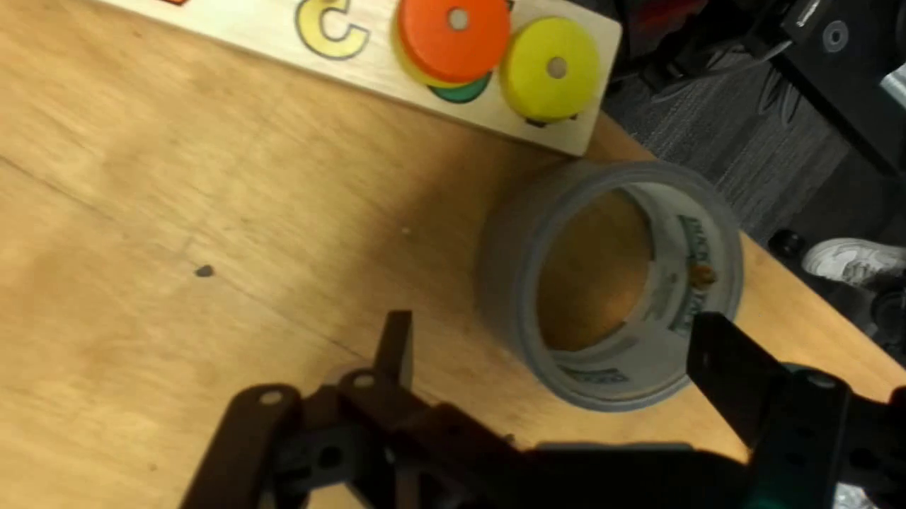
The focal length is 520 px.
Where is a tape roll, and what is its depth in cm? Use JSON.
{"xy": [618, 375], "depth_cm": 20.5}
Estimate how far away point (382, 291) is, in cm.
21.3
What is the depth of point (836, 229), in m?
1.351
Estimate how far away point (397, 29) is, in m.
0.175
